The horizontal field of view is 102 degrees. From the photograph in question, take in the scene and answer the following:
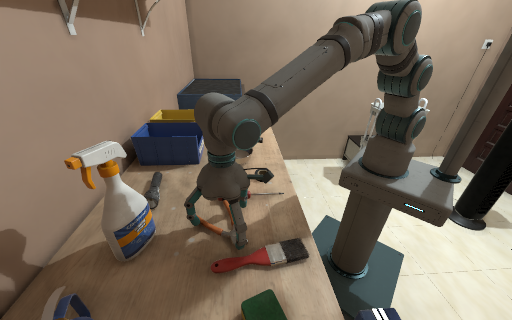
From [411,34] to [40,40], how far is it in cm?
80.5

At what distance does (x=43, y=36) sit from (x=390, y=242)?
6.837 ft

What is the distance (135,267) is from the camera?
0.46m

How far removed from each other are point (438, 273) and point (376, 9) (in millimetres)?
1718

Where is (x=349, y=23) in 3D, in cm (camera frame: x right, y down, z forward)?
(17.1, -24.9, 38.2)

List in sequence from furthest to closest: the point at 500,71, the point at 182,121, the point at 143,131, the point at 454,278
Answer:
the point at 454,278 > the point at 182,121 > the point at 143,131 > the point at 500,71

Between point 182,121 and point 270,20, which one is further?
point 270,20

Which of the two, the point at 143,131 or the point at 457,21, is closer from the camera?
the point at 143,131

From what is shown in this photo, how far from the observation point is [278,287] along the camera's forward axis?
431 mm

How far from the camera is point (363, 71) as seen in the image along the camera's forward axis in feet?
7.17

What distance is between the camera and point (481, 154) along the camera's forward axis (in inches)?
93.44

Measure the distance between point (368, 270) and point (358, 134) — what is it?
1.84 metres

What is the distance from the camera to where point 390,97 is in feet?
2.09

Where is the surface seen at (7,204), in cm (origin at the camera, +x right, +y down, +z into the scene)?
(-46.5, 8.3, 39.2)

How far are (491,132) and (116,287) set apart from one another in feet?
11.25

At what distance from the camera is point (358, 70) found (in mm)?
2177

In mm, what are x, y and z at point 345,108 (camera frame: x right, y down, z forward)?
(1016, -584, 2374)

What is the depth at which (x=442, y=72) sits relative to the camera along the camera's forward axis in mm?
2255

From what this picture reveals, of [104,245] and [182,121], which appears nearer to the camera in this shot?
[104,245]

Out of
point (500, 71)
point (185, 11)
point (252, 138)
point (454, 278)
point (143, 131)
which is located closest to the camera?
point (252, 138)

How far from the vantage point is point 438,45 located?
211.5cm

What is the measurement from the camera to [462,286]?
131.7 centimetres

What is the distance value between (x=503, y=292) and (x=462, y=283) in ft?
0.71
